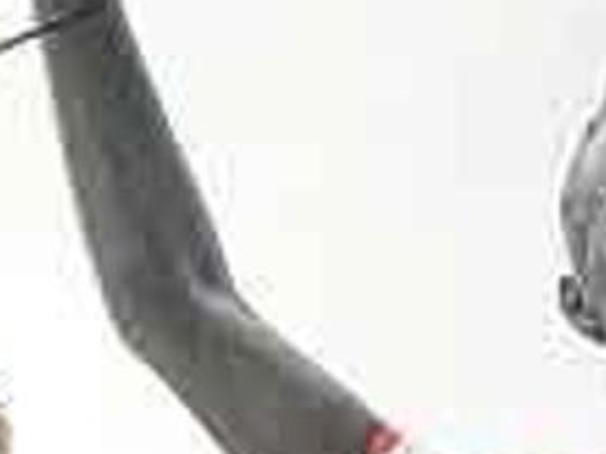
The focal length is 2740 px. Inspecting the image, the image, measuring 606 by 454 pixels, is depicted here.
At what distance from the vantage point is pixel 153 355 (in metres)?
2.59

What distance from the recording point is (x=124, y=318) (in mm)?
2604

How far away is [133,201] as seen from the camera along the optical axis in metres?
2.62

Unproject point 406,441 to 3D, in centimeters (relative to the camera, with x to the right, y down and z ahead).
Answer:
(10, 20, 253)

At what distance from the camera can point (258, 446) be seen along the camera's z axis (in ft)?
8.37

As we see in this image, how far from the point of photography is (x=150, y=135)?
2.62 m

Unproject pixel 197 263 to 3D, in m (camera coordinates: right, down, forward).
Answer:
(-0.10, 0.03, 2.62)

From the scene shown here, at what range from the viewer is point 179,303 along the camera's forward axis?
2.58 metres

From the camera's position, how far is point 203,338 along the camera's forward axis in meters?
2.57

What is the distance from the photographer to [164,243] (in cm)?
261

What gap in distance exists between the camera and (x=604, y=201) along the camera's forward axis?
2.43m
